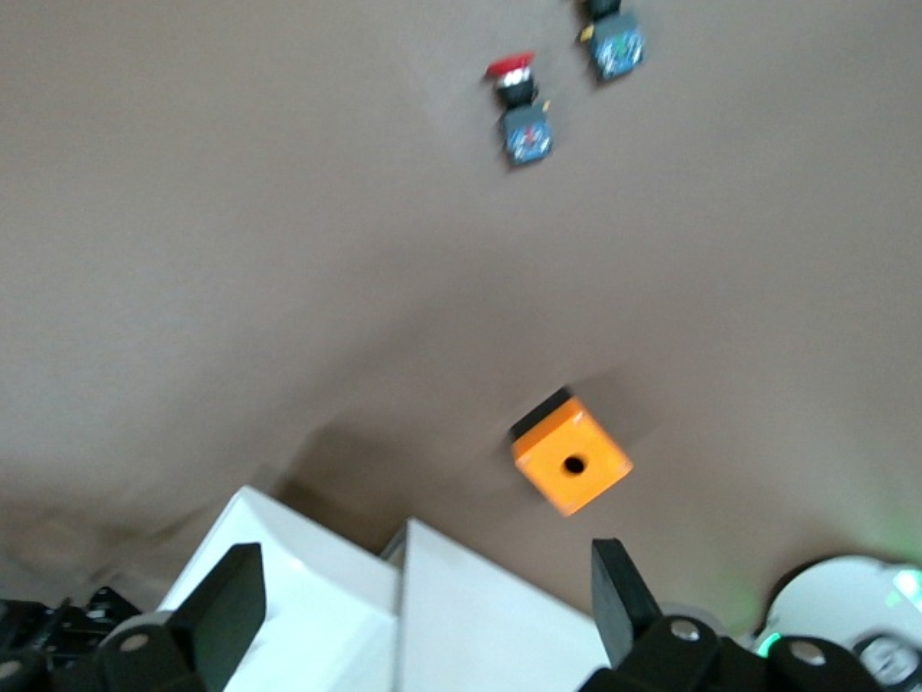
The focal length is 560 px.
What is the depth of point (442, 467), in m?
0.559
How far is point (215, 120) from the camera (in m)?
0.450
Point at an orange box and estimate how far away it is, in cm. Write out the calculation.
Position in the image: (565, 453)
Edge pixels: (531, 413), (598, 493)
Apparent size = sqrt((598 - 531)^2 + (493 - 413)^2) = 104 px
True size: about 9.8 cm
Depth = focal length * true size / apparent size = 560 * 9.8 / 104 = 52.8 cm
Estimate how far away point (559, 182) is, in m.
0.476
